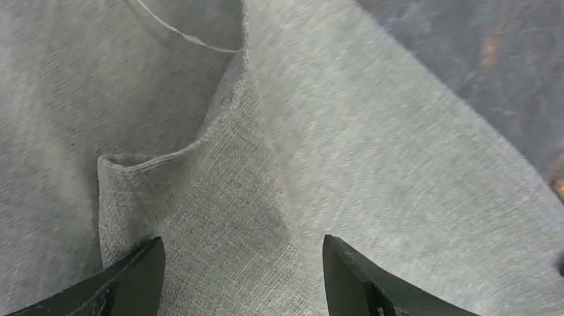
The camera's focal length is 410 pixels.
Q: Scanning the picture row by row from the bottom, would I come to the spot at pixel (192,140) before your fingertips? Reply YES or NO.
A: NO
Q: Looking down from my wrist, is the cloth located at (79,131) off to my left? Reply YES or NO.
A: YES
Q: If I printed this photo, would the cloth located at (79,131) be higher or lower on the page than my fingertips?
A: higher
